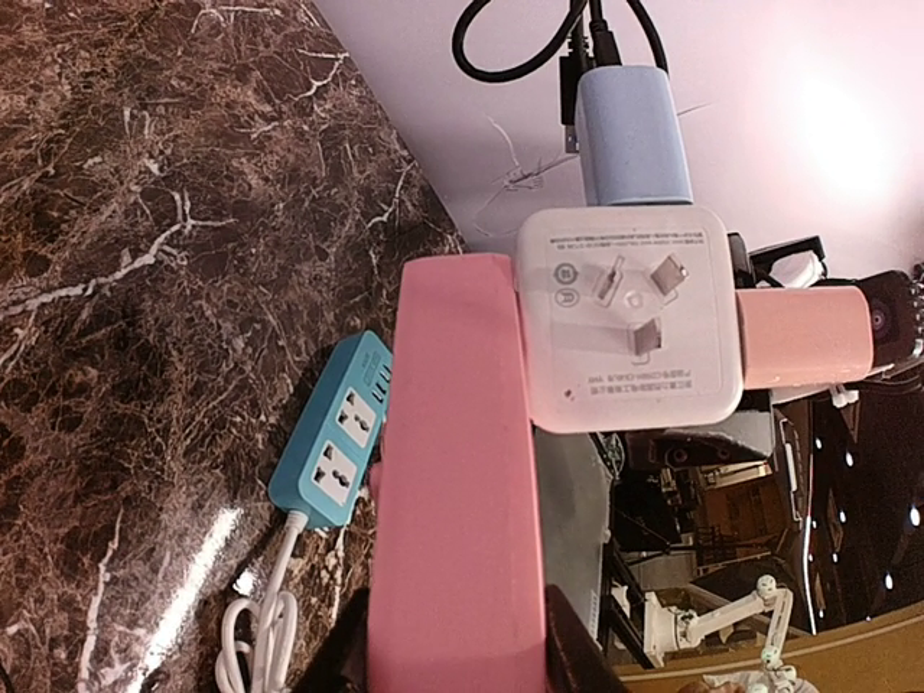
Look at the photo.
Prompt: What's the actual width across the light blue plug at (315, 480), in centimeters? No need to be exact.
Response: About 6 cm.

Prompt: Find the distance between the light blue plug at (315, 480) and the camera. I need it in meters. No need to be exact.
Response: About 0.30 m.

